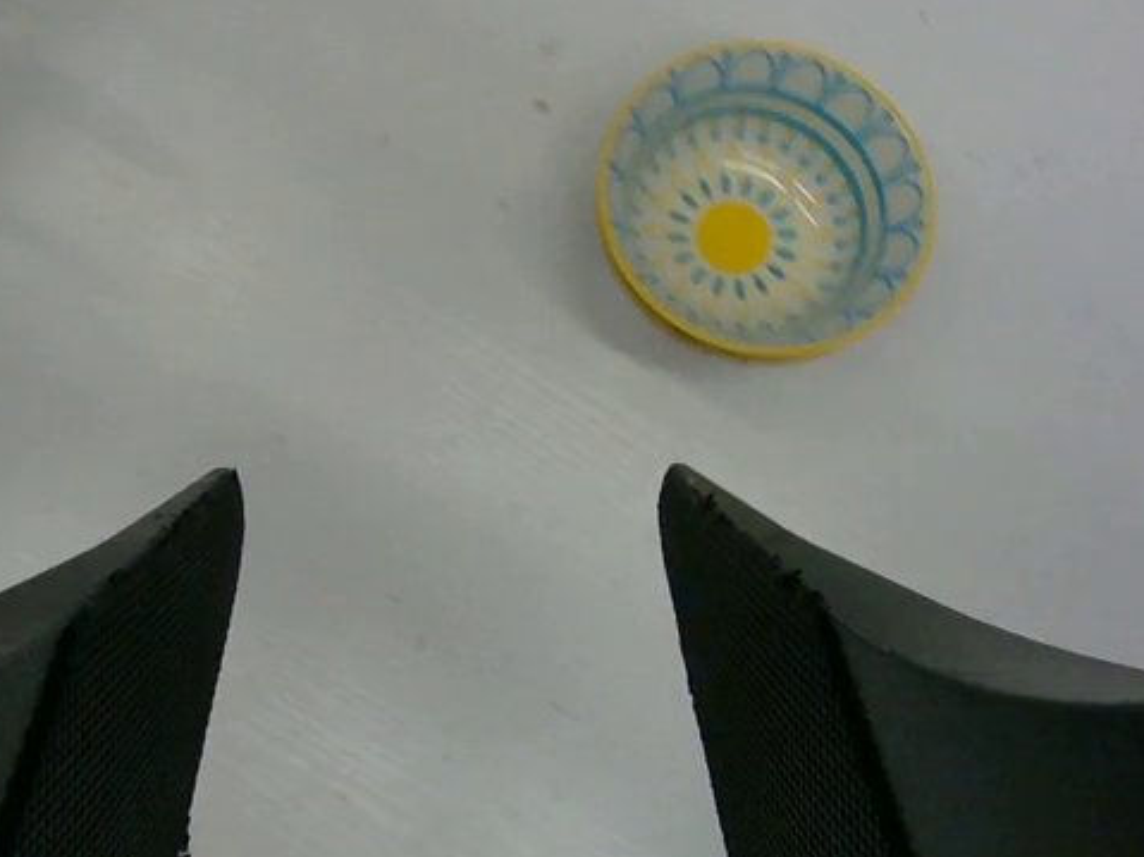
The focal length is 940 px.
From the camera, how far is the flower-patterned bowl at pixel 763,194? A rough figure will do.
38 centimeters
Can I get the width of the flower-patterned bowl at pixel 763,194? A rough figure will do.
12 centimeters
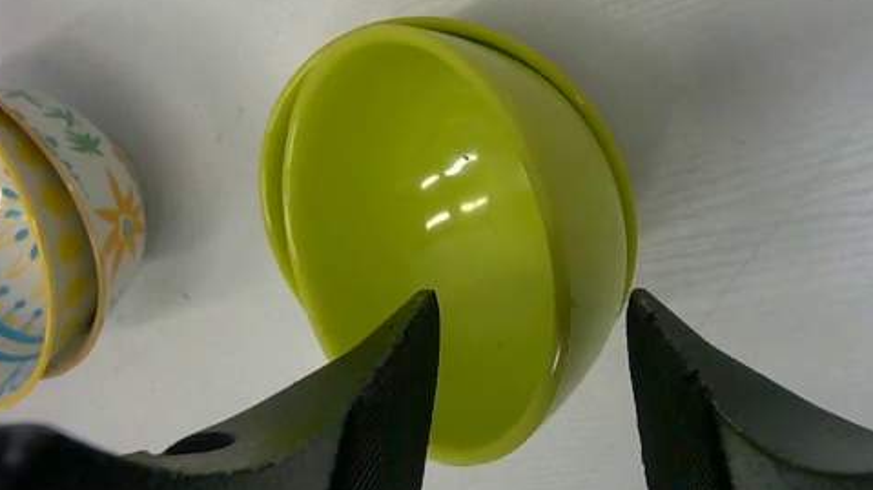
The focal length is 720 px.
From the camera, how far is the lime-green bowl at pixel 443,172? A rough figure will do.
24 centimeters
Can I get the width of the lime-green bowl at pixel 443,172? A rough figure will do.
11 centimeters
